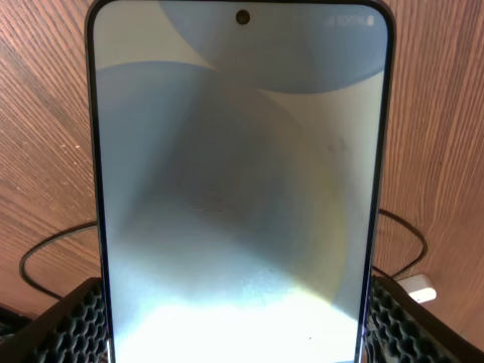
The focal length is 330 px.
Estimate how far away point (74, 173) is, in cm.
28.2
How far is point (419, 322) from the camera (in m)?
0.071
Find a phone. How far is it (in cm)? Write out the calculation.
Position in the image: (208, 240)
Endpoints: (96, 181), (378, 181)
Span in pixels = 378 - 96 = 282 px
Real span ~ 6.8 cm
Depth = focal length * real span / span in pixels = 330 * 6.8 / 282 = 8.0 cm
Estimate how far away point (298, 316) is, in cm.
9.0
